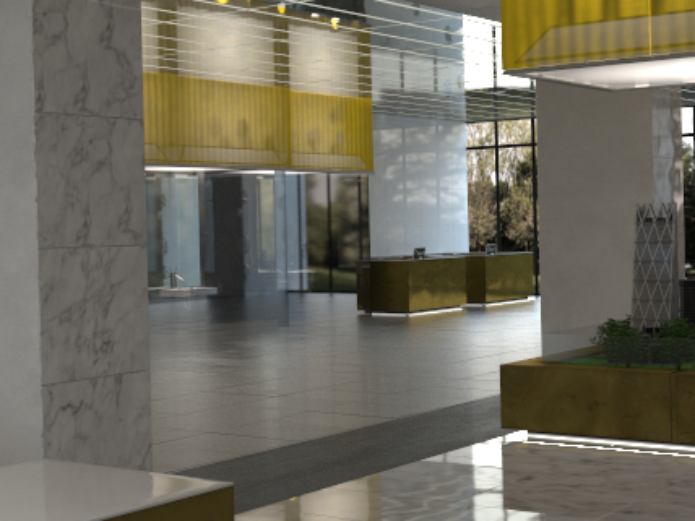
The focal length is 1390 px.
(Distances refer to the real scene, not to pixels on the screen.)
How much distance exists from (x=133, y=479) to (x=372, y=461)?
8077 millimetres

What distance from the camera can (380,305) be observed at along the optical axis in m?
40.4

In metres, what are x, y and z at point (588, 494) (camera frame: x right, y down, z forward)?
(2.04, 2.11, 13.79)

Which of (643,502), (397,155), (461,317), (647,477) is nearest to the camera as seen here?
(643,502)

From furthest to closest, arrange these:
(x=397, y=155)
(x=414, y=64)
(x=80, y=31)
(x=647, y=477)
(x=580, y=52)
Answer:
(x=397, y=155), (x=414, y=64), (x=580, y=52), (x=647, y=477), (x=80, y=31)

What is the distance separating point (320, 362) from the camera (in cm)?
2618

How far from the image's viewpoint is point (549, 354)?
17.4 meters

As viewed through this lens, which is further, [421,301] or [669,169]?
[421,301]

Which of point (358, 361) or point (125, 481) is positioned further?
point (358, 361)

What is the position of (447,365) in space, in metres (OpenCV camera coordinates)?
(1.60, 1.83, 25.71)

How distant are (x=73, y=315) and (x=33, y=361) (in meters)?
0.51

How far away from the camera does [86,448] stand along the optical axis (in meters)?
10.4

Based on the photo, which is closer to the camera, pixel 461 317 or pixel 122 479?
pixel 122 479

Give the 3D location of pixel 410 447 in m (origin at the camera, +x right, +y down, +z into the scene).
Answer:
(0.63, 2.07, 16.37)

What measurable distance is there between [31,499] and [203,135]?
25.4 meters

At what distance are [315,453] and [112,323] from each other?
17.9 feet

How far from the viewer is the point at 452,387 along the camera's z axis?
22418 mm

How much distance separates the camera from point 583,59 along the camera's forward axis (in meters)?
16.4

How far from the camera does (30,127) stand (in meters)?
9.94

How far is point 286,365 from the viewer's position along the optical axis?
25533 millimetres

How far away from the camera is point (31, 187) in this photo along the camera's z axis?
994cm

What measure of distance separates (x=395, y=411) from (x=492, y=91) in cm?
2106

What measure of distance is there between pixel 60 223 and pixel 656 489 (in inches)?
260
